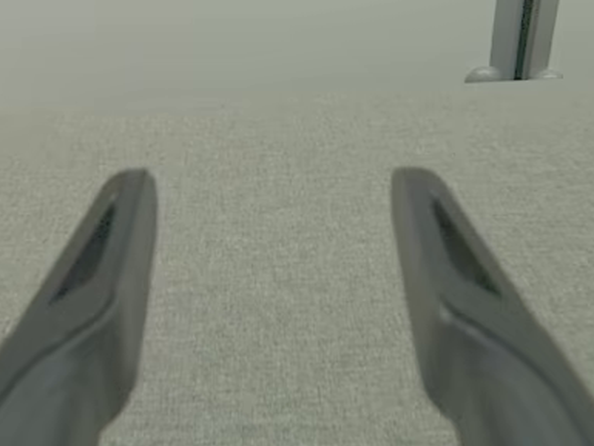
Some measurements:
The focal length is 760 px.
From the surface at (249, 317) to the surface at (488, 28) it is 59.8 cm.
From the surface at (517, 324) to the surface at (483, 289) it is 0.7 cm.
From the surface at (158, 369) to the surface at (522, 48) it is 66.0 cm.
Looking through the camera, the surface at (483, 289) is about 8.9 cm away.
